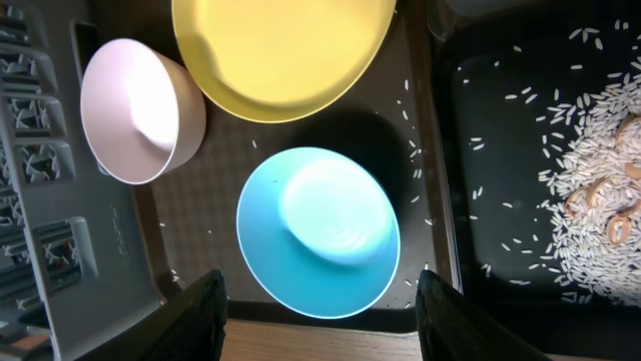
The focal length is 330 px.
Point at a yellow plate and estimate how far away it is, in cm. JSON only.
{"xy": [278, 54], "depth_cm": 25.6}
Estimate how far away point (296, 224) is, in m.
0.27
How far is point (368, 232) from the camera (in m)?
0.25
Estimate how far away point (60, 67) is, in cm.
29.2
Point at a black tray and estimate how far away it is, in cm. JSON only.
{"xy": [593, 330], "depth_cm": 19.5}
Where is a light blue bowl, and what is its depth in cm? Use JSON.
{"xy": [328, 277], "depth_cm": 25.5}
